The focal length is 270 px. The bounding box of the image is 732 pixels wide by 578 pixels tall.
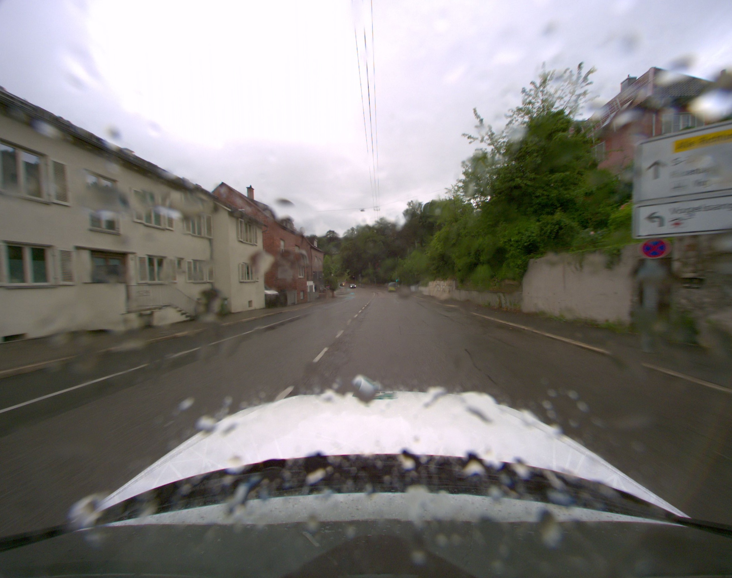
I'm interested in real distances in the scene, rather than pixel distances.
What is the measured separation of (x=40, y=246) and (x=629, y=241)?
57.2 ft

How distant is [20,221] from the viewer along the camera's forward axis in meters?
8.04

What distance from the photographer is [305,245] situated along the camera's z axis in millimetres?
42960

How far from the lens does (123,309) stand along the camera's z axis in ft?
31.9

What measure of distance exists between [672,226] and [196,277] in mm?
19137

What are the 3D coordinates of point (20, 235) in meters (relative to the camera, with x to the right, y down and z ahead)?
(-10.28, -1.49, 8.03)

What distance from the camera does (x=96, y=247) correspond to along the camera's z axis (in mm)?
9989

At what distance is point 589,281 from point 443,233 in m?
26.3

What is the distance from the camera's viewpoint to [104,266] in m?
9.84

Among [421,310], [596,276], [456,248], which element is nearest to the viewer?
[596,276]

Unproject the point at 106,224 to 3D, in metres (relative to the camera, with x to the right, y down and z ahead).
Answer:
(-10.27, -2.40, 10.61)

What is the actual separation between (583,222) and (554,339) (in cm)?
888

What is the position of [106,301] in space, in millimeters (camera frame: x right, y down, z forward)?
(-9299, 489, 9626)

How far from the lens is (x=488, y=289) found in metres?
19.1

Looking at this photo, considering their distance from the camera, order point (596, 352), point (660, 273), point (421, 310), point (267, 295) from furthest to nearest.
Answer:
1. point (267, 295)
2. point (421, 310)
3. point (660, 273)
4. point (596, 352)

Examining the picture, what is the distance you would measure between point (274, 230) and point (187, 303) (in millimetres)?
14491

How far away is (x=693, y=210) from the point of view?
17.3 feet

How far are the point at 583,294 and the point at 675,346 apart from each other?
464 centimetres

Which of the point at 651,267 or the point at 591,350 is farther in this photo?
the point at 651,267

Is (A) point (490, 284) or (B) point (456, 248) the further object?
(B) point (456, 248)

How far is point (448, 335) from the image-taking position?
8.69 metres

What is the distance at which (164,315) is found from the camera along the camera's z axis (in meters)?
11.5

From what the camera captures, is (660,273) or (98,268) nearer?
(660,273)
